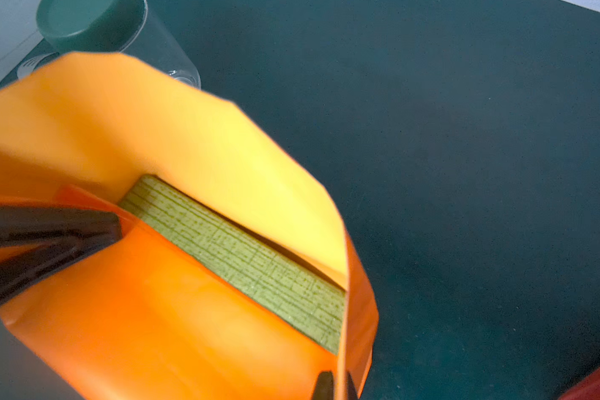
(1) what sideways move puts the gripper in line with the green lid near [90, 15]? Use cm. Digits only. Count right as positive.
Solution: -19.2
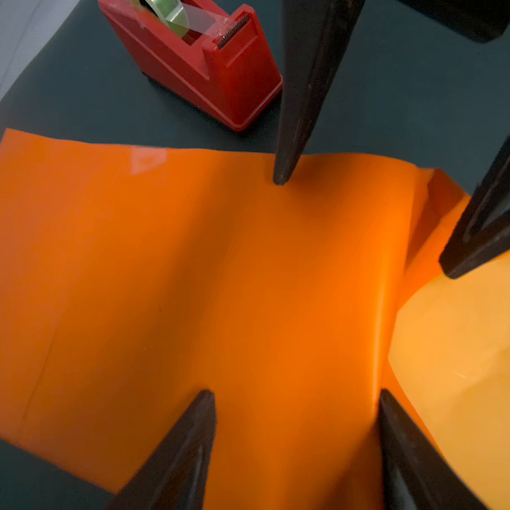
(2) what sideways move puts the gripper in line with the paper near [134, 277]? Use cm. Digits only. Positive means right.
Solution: -7.1
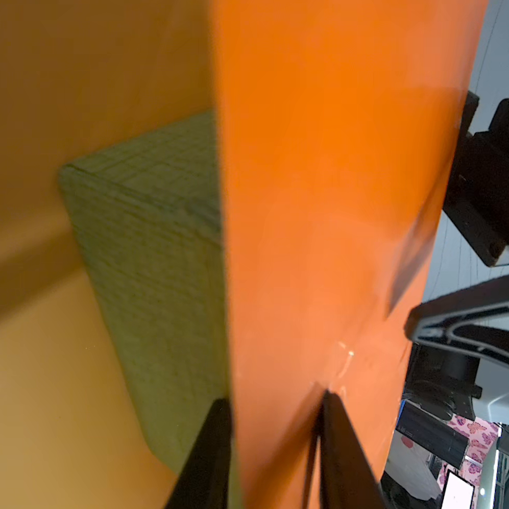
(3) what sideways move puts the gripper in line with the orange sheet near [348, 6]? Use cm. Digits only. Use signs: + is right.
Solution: 1.0
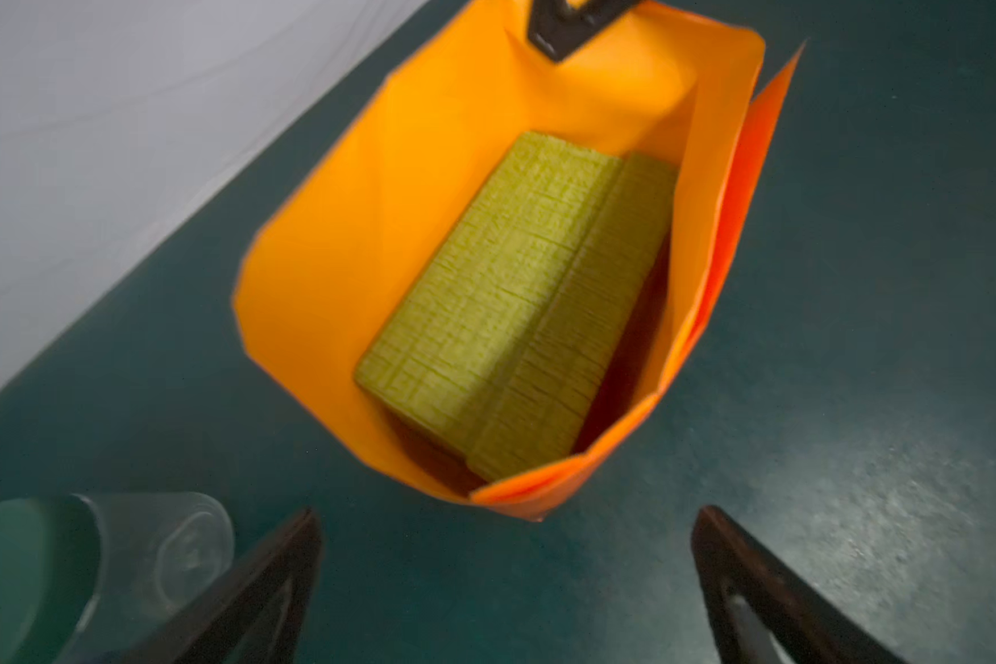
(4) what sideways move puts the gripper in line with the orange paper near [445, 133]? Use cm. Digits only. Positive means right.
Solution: -2.6
